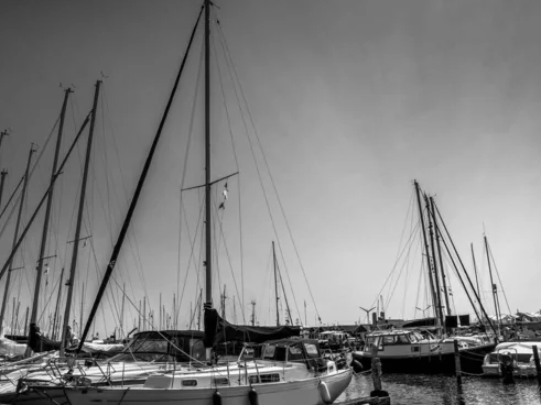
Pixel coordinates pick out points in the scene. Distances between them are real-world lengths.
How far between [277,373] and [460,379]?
15761mm

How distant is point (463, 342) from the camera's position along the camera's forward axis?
34.2 m

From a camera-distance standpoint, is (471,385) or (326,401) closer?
(326,401)

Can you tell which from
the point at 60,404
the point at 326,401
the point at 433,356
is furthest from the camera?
the point at 433,356

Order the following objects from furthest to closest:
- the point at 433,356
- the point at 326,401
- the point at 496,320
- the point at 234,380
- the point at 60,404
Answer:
the point at 496,320, the point at 433,356, the point at 326,401, the point at 234,380, the point at 60,404

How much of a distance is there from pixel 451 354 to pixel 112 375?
24.8 m

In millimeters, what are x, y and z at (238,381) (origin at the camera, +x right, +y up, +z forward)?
(-993, -5624, 12906)

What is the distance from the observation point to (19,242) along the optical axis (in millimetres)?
12848

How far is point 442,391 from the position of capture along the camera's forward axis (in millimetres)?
22286

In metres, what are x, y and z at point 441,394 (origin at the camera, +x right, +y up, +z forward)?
(8.94, -10.07, 21.23)

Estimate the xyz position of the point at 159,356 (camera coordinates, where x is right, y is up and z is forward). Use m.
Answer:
(-4.00, -5.56, 14.94)

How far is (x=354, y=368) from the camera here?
24992mm

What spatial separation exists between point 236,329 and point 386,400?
5.79 meters

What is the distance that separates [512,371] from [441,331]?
9877 mm

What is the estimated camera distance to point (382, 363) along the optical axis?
3221cm

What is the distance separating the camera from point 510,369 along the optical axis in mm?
23706

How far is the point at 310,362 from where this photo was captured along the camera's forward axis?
16357mm

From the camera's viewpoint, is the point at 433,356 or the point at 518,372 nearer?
the point at 518,372

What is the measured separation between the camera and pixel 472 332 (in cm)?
5520

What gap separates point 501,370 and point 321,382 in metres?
16.1

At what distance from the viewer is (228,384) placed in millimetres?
12578

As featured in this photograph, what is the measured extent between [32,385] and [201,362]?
4806 millimetres

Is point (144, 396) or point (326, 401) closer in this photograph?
point (144, 396)
